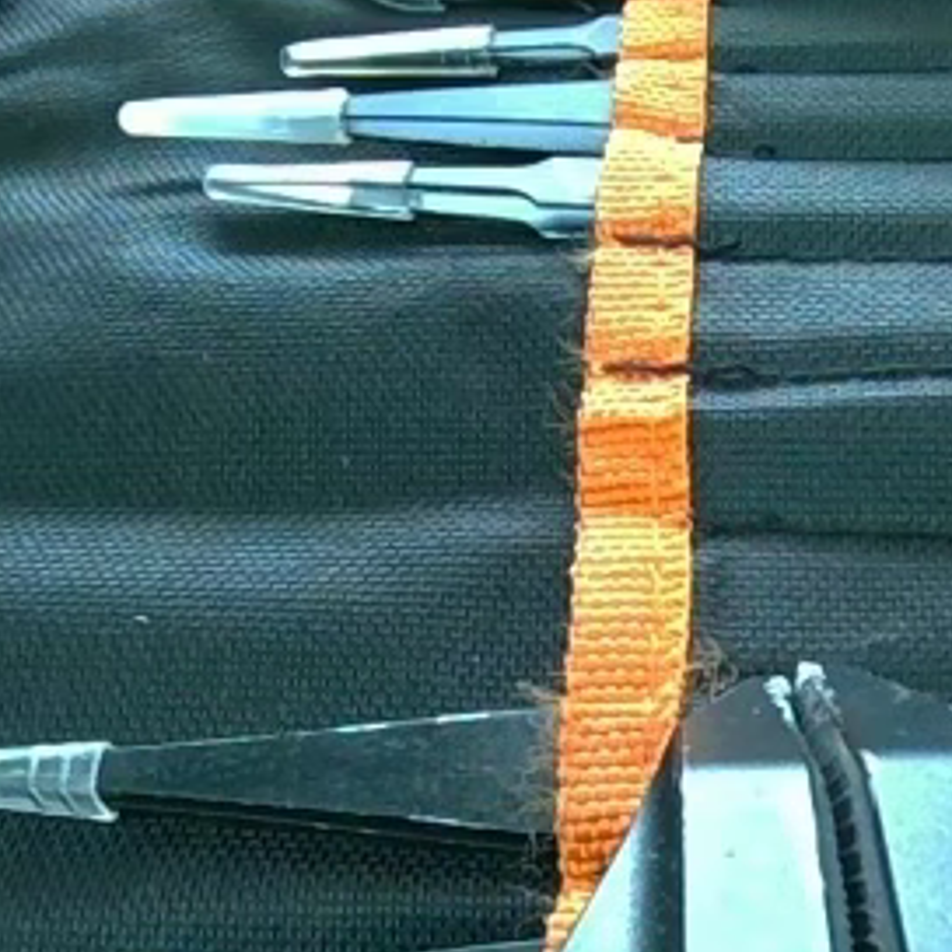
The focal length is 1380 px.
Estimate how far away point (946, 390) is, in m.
0.121
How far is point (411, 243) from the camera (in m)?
0.140
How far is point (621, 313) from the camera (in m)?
0.130
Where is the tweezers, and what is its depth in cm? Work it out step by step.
Pixel: (561, 117)
Endpoints: (120, 117), (610, 117)
Size in pixels = 610 - 120 = 490 px
Physical size ≈ 5.5 cm
Distance = focal length × physical size / size in pixels = 1380 × 5.5 / 490 = 15.5 cm
